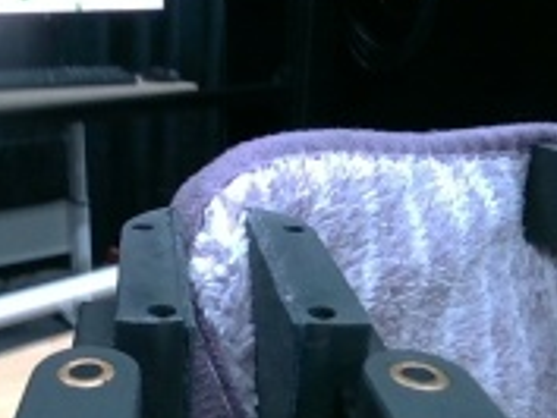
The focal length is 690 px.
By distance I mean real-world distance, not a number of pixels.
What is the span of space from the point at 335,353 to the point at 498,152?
111mm

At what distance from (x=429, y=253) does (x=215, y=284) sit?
0.062 metres

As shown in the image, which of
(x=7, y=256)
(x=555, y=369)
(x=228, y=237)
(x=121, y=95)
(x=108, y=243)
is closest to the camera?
(x=228, y=237)

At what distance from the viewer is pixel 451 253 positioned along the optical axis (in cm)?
15.1

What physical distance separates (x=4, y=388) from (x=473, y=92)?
1.130 meters

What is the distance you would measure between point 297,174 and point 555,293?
8.5cm

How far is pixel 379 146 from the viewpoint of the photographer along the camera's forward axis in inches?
5.47

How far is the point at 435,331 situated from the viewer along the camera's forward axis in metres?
0.146

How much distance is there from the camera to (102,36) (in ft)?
7.274

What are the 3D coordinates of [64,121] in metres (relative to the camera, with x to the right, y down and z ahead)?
(-0.392, -0.162, 1.210)

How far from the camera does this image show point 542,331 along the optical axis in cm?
16.6

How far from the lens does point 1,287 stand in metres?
2.131

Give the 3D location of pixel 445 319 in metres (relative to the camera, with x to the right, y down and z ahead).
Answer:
(0.033, 0.023, 0.148)

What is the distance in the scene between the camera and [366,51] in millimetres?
1566

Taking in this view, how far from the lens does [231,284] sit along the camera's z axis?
0.098 m

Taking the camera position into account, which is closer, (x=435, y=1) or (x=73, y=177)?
(x=435, y=1)

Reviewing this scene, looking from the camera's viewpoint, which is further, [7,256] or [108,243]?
[108,243]

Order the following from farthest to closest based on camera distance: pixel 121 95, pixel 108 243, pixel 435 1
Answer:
pixel 108 243 → pixel 435 1 → pixel 121 95

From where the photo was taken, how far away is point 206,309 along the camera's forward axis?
0.314 ft

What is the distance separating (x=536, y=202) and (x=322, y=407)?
112 millimetres

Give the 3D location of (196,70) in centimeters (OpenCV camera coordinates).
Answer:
(-30.7, -50.7, 251.2)

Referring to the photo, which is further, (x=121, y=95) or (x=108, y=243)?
(x=108, y=243)

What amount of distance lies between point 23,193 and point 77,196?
38.9 centimetres
